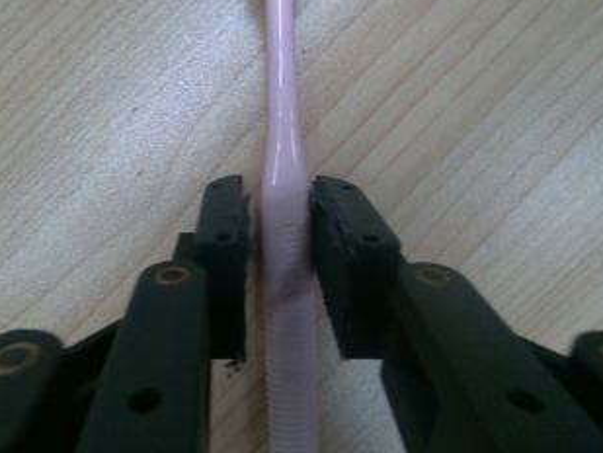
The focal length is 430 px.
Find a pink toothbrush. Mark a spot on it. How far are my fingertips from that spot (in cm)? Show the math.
Where the fingertips would meet: at (270, 200), depth ≈ 10.8 cm
Pink toothbrush: at (283, 204), depth ≈ 9.5 cm
Forward = object depth − fingertip depth = 9.5 − 10.8 = -1.3 cm
Right of the fingertips ≈ 0.2 cm
Down from the fingertips ≈ 0.1 cm
Straight-line distance = √(forward² + right² + down²) = √((-1.3)² + 0.2² + 0.1²) = 1.3 cm
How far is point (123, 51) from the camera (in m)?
0.107
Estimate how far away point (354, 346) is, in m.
0.082
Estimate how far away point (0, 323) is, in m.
0.115
